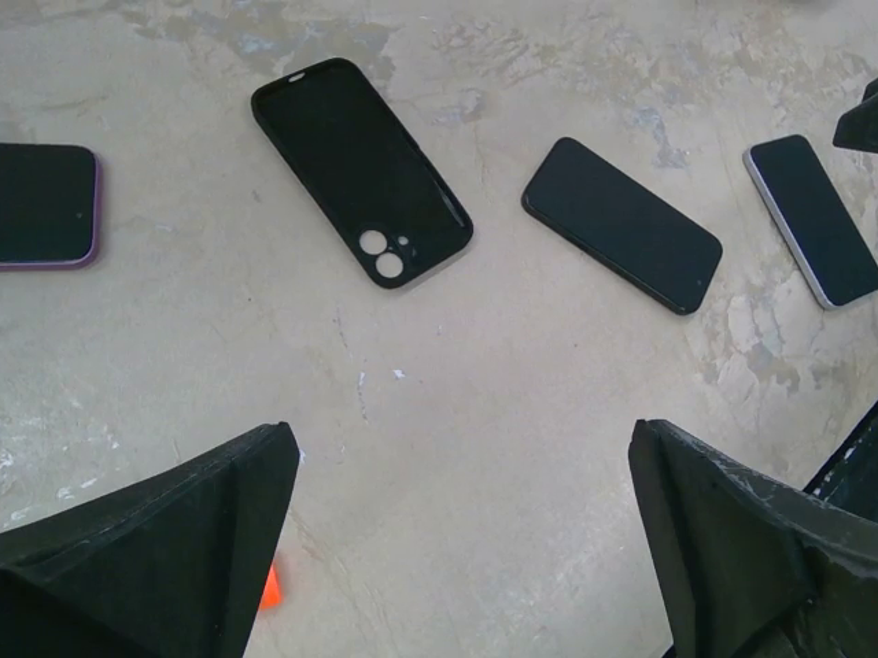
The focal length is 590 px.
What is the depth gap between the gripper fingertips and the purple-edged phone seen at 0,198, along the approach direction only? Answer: 17.6 cm more.
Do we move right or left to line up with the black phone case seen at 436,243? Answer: Left.
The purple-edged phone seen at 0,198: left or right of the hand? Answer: Left, I think.
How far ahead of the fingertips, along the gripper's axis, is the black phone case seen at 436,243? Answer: Looks like 21.2 cm.
